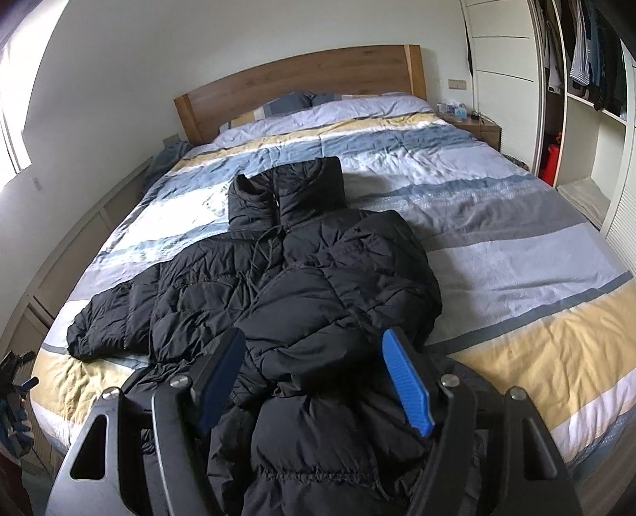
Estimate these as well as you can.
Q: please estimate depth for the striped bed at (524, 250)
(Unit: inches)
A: 14.7 in
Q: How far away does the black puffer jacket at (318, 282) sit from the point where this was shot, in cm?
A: 31.5 cm
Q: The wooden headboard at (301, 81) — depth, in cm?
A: 144.4 cm
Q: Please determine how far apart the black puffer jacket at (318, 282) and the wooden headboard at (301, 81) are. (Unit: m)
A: 1.695 m
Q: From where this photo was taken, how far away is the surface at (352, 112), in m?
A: 1.285 m
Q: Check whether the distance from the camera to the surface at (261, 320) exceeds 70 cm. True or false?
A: false
